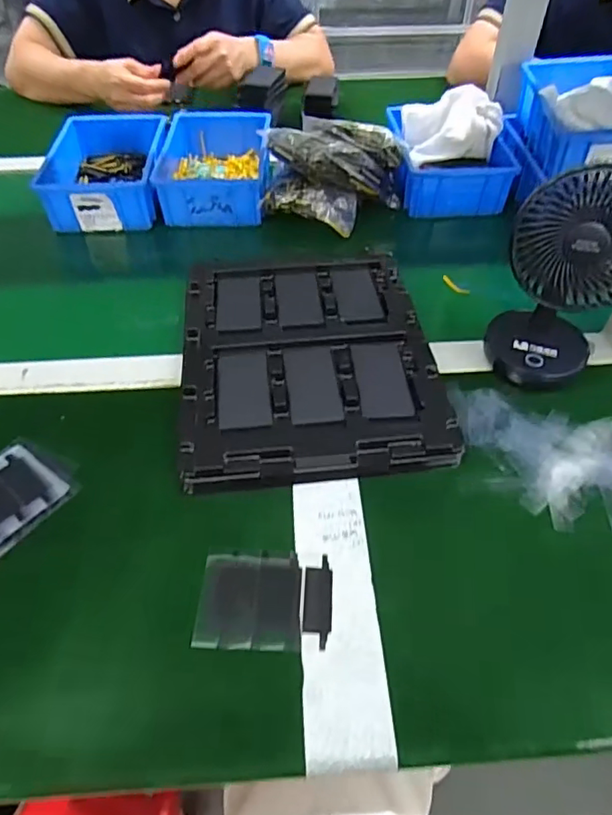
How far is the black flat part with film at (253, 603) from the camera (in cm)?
35.8
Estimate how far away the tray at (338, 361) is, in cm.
48.5
